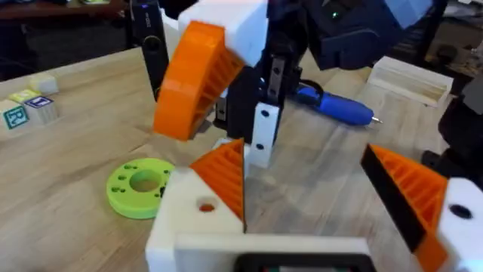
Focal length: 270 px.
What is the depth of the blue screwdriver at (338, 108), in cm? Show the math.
True size ≈ 4.3 cm
Edges: (335, 118), (342, 97)
Apparent size = √((342 - 335)² + (118 - 97)²) = 22 px
Depth = focal length · true size / apparent size = 270 · 4.3 / 22 = 52.8 cm
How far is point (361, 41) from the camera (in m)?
0.25
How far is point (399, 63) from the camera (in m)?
0.75
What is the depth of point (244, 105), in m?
0.23
